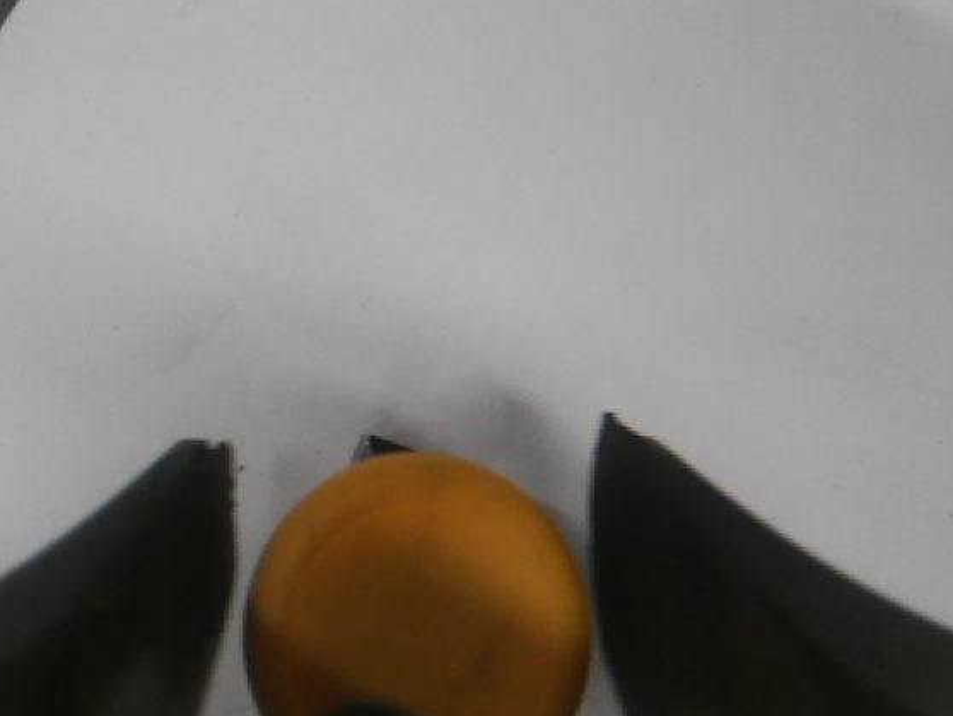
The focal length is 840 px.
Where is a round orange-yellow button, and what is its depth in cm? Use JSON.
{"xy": [414, 597], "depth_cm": 9.1}
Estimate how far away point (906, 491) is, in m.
0.168
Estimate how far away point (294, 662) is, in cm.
9.1
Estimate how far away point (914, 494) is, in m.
0.168
